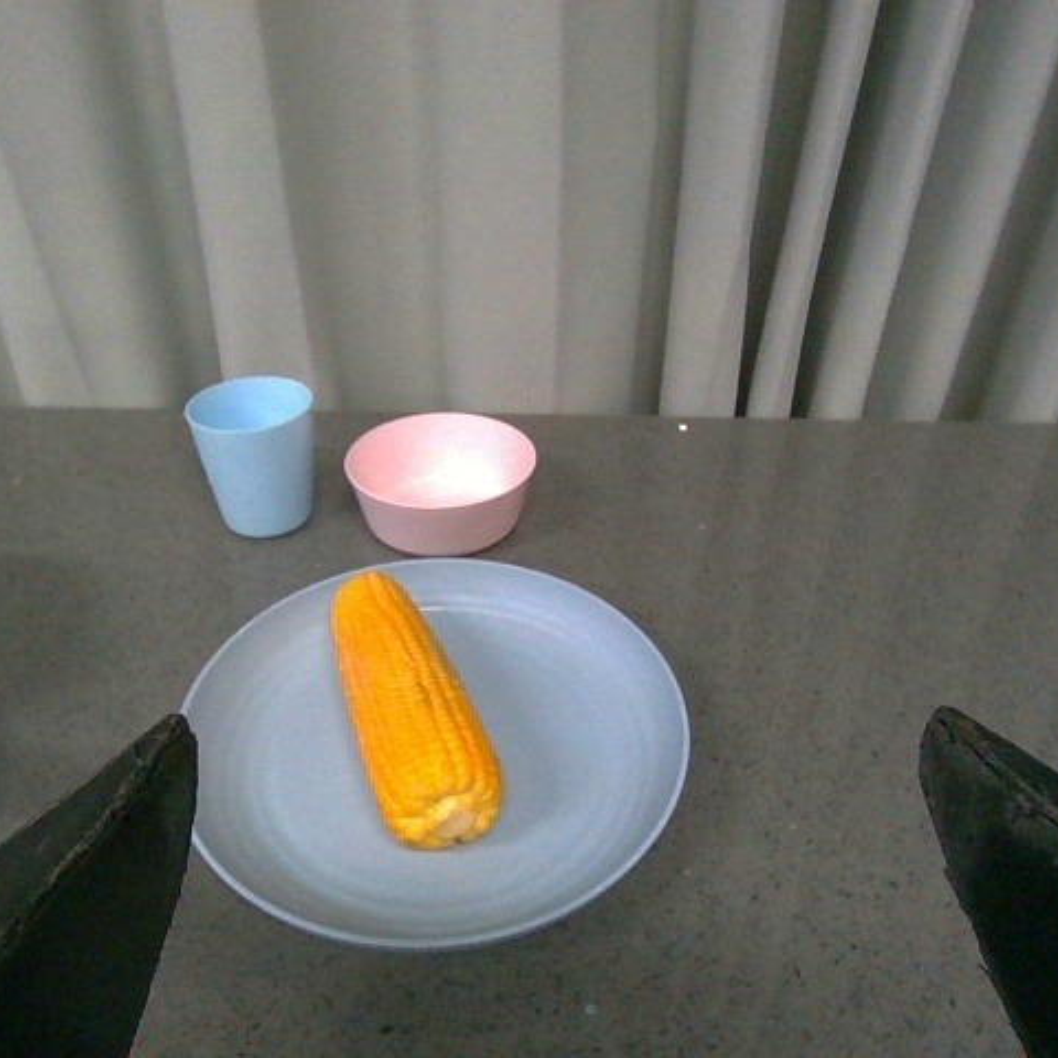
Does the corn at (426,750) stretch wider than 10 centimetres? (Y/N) N.
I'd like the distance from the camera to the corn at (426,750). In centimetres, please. 34.7 centimetres.
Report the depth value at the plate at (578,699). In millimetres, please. 427 millimetres.
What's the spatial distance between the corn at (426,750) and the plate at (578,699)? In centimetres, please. 10.6 centimetres.
